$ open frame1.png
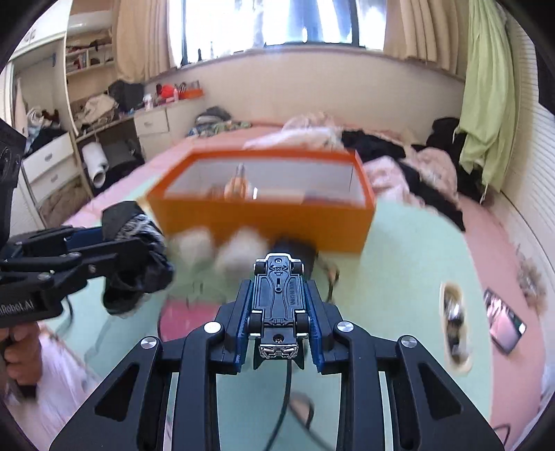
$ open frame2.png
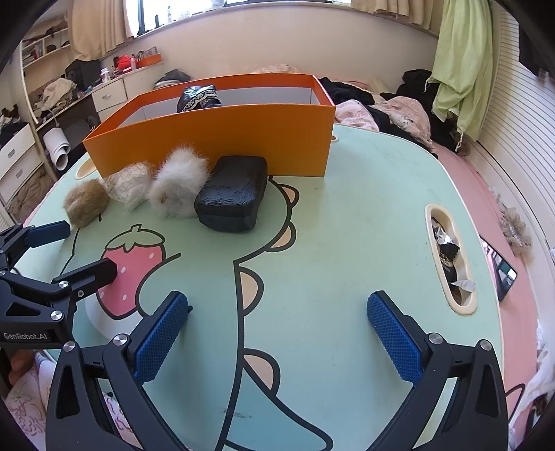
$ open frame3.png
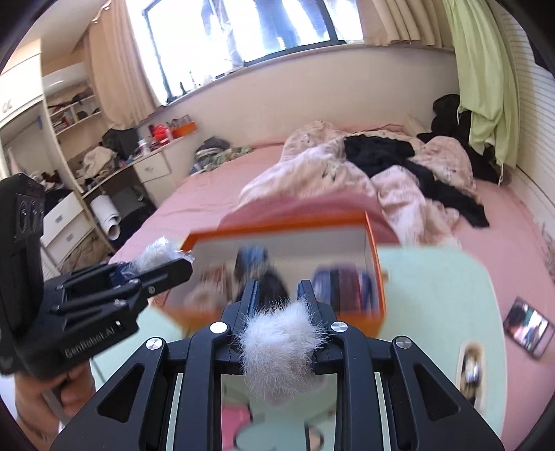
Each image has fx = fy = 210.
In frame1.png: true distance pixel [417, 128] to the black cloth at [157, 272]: 1482 mm
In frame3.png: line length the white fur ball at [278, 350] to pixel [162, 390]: 45 mm
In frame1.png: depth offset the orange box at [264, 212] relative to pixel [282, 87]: -953 mm
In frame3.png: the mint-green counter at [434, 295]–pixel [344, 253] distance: 120 mm
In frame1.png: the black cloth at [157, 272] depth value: 147 mm
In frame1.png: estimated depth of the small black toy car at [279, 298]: 100 mm
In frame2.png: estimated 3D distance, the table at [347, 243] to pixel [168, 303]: 121 mm
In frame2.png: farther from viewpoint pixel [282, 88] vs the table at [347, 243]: Pixel [282, 88]
